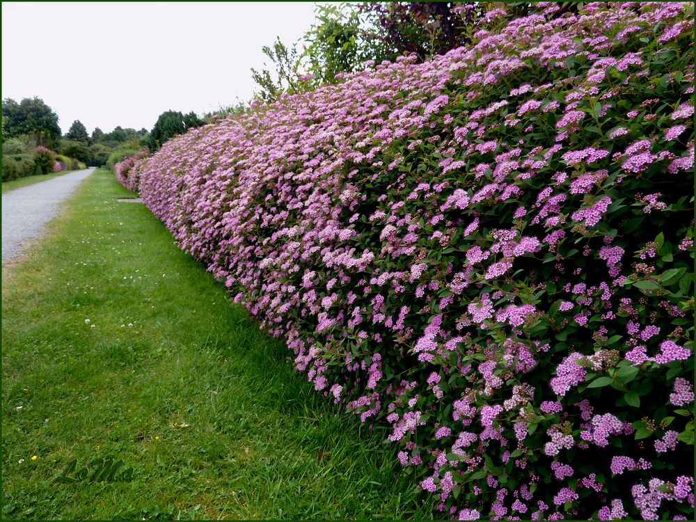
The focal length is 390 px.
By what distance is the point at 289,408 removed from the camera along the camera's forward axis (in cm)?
290

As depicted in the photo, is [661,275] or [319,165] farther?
[319,165]

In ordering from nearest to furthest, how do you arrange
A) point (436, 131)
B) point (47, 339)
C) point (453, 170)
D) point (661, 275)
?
point (661, 275), point (453, 170), point (436, 131), point (47, 339)

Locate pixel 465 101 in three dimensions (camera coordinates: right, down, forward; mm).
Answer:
(741, -1009, 2473)

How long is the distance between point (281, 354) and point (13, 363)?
2.31 meters

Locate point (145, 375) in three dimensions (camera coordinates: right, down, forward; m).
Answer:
(-1.72, 0.97, 3.31)

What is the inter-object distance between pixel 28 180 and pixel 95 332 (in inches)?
993

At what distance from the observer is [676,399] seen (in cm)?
126

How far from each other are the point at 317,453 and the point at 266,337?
1523 mm

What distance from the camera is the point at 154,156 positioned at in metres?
12.3

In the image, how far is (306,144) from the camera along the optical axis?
3.53 metres

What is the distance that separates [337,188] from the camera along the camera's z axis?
115 inches

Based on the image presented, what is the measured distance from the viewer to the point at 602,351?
1392 millimetres

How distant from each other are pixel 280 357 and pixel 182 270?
3.17 m

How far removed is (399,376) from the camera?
2.32 m

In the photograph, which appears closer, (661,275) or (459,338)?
(661,275)

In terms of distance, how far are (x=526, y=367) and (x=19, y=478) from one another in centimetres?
290

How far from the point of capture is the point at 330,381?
282cm

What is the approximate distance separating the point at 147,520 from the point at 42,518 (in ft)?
1.84

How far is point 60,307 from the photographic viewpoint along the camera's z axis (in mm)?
4465

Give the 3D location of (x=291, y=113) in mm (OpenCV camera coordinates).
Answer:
(-651, -1697, 4492)

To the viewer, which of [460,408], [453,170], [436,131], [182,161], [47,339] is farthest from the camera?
[182,161]

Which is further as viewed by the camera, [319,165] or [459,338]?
[319,165]
